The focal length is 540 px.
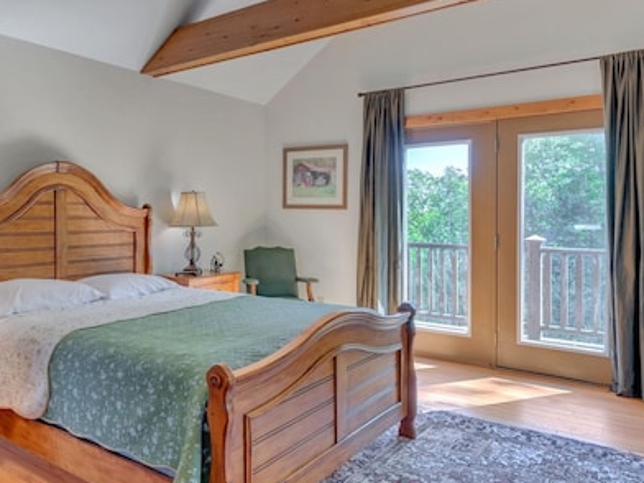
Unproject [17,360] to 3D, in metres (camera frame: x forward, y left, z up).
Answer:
(2.44, 1.48, -0.58)

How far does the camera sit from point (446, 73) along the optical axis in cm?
482

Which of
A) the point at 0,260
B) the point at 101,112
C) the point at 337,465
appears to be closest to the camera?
the point at 337,465

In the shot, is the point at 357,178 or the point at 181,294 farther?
the point at 357,178

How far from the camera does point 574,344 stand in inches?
179

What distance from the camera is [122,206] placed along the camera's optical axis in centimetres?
415

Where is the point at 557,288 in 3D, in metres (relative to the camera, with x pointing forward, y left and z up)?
(4.58, -1.83, -0.36)

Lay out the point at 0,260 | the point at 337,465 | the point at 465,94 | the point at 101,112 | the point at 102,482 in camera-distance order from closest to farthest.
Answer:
the point at 102,482, the point at 337,465, the point at 0,260, the point at 101,112, the point at 465,94

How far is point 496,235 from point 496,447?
1.99 metres

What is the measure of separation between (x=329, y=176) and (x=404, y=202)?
836 millimetres

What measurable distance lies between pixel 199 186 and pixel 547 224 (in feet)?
9.82

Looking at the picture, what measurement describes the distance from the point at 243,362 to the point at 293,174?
3759 mm

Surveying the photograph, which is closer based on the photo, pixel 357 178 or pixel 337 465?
pixel 337 465

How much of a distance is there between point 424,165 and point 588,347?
1.95m

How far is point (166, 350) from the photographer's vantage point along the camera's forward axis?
2.18m

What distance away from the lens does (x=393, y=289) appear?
504cm

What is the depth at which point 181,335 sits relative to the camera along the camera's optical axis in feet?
8.05

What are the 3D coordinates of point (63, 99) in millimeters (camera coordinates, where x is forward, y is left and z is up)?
(3741, 1923, 1059)

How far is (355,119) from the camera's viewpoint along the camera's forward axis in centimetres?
529

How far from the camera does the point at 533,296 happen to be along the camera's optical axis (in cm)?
466

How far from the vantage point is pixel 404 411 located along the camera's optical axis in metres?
3.24

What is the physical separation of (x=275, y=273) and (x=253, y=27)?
7.76 feet

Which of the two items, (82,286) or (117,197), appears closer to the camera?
(82,286)
